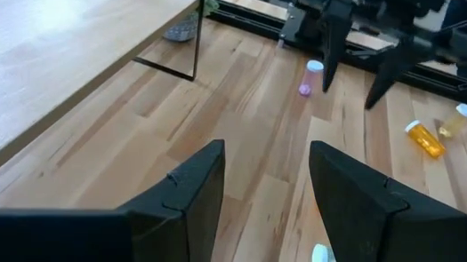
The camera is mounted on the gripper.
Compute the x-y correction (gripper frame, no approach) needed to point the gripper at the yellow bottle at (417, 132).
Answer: Shift 10.6 inches right and 5.8 inches down.
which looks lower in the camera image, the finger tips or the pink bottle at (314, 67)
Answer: The finger tips are lower in the camera image.
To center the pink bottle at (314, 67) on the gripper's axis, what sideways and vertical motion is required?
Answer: Move the gripper 4.0 inches right and 1.9 inches down.
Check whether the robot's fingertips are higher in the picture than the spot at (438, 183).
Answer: Yes.
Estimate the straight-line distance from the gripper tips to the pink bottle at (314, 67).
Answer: 15.5 inches away.
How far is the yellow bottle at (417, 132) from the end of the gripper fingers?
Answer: That's about 17.7 inches.
